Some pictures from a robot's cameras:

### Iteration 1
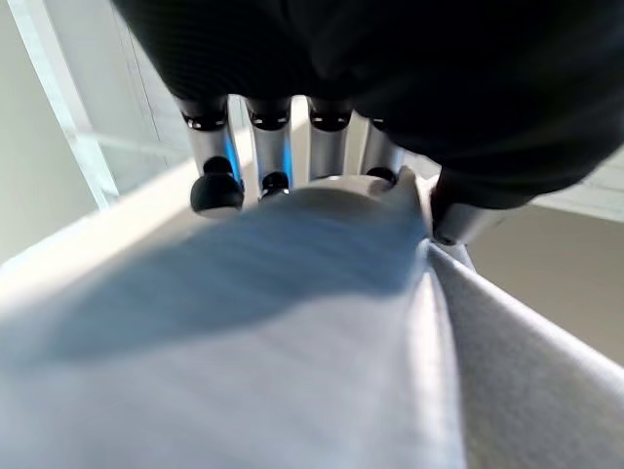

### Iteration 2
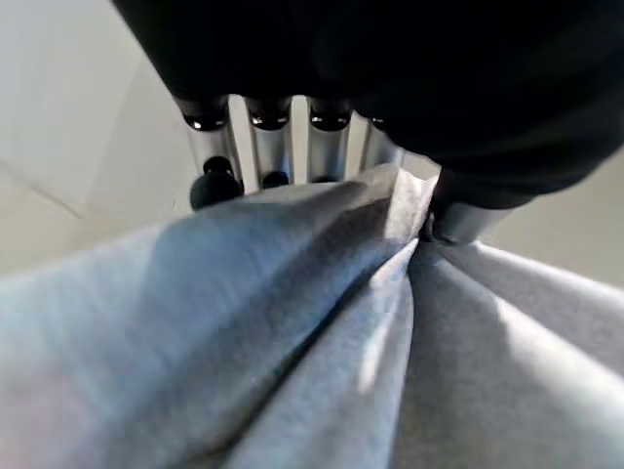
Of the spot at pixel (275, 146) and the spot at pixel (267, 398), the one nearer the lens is the spot at pixel (267, 398).
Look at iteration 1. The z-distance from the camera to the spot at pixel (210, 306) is 8.4 centimetres.
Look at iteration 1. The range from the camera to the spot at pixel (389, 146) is 11.4 centimetres.
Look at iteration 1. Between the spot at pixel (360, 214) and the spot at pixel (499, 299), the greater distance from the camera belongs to the spot at pixel (360, 214).
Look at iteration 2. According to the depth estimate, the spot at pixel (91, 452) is 5.0 centimetres from the camera.
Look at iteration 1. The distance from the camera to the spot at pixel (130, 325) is 8.2 centimetres.
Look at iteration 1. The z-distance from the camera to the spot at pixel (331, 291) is 8.8 centimetres.
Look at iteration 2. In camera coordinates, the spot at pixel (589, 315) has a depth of 7.4 centimetres.
